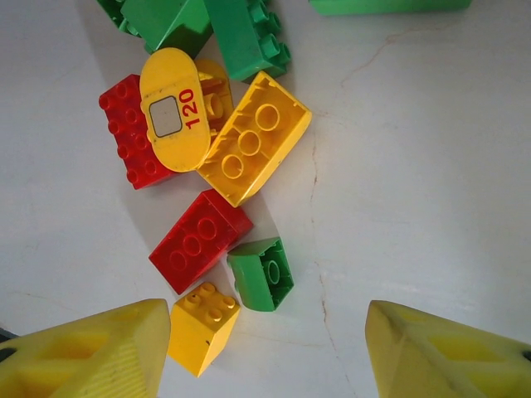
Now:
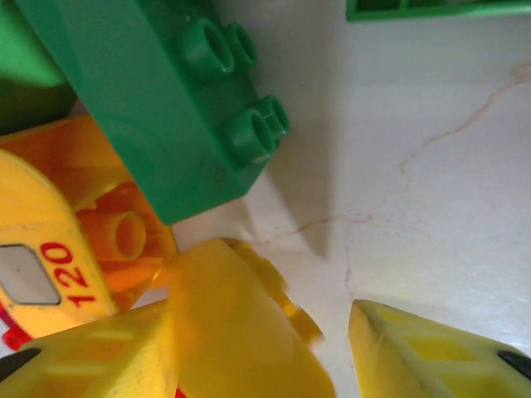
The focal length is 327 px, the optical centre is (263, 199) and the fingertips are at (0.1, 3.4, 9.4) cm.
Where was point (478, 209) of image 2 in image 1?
[377, 107]
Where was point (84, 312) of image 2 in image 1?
[192, 131]
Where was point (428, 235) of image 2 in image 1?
[355, 123]
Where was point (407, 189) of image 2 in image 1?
[344, 96]
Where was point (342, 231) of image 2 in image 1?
[312, 121]
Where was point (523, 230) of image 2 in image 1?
[399, 120]
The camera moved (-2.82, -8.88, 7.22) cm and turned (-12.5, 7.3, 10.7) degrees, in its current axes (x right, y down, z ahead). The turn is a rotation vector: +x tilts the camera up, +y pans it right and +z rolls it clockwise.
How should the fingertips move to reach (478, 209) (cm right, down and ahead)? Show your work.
Same point in image 1: (377, 107)
Lens distortion: small
Corrected for the turn = (377, 107) rotated by (12.5, -7.3, -10.7) degrees = (314, 11)
Disparity in y = 11 − 209 = -198 px
Pixels from centre = 11 − 199 = -188 px
Depth = (focal length × move down − pixels from centre × move ahead) ÷ disparity = (327 × (-8.88) − (-188) × 7.22) ÷ (-198) = (-2903.76 − (-1357.36)) ÷ (-198) = -1546.4 ÷ (-198) = 7.8 cm
Right of the camera = (x − centre x) × depth ÷ focal length = (478 − 263) × 7.8 ÷ 327 = 5.1 cm
Down from the camera = (y − centre y) × depth ÷ focal length = (209 − 199) × 7.8 ÷ 327 = 0.2 cm
From the fingertips = (right, down, depth) − fingertips = (5.1, 0.2, 7.8) − (0.1, 3.4, 9.4) = (5.0, -3.2, -1.6) cm
Between the fingers? no
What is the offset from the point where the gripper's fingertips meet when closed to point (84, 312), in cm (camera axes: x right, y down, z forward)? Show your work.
Same point in image 1: (192, 131)
Lens distortion: small
Corrected for the turn = (192, 131) rotated by (12.5, -7.3, -10.7) degrees = (120, 68)
Disparity in y = 68 − 312 = -244 px
Pixels from centre = 68 − 199 = -131 px
Depth = (focal length × move down − pixels from centre × move ahead) ÷ disparity = (327 × (-8.88) − (-131) × 7.22) ÷ (-244) = (-2903.76 − (-945.82)) ÷ (-244) = -1957.94 ÷ (-244) = 8.0 cm
Right of the camera = (x − centre x) × depth ÷ focal length = (84 − 263) × 8.0 ÷ 327 = -4.4 cm
Down from the camera = (y − centre y) × depth ÷ focal length = (312 − 199) × 8.0 ÷ 327 = 2.8 cm
From the fingertips = (right, down, depth) − fingertips = (-4.4, 2.8, 8.0) − (0.1, 3.4, 9.4) = (-4.5, -0.6, -1.4) cm
Between the fingers? maybe
